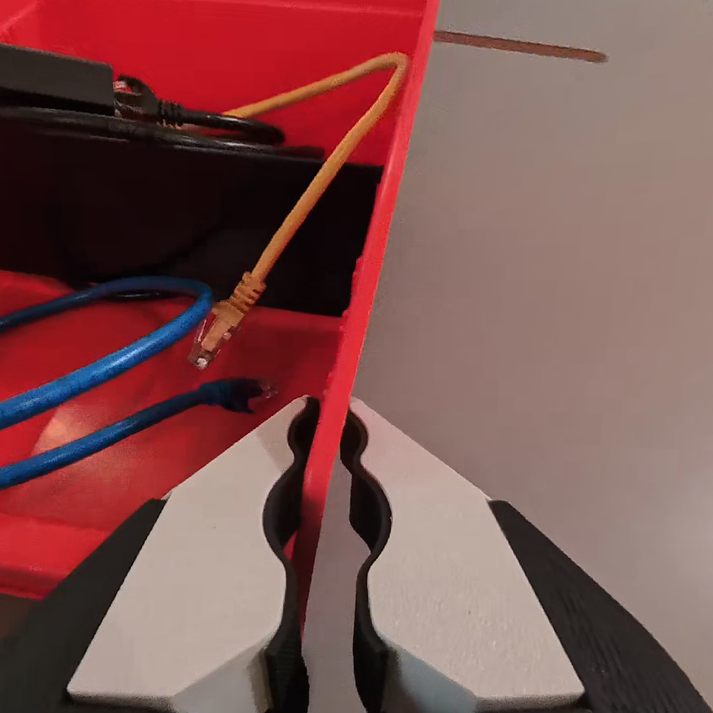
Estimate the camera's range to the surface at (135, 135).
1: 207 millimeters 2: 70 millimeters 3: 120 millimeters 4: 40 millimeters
1

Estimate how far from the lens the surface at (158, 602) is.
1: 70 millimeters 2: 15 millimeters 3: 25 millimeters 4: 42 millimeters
1

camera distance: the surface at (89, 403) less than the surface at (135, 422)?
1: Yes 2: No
2

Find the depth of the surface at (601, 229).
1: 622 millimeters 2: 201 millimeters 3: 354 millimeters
3

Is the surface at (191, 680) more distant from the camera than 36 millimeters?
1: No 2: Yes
2

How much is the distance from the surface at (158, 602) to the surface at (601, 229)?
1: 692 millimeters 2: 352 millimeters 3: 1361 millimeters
2

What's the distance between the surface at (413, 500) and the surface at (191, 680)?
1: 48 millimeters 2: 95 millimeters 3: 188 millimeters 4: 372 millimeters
1

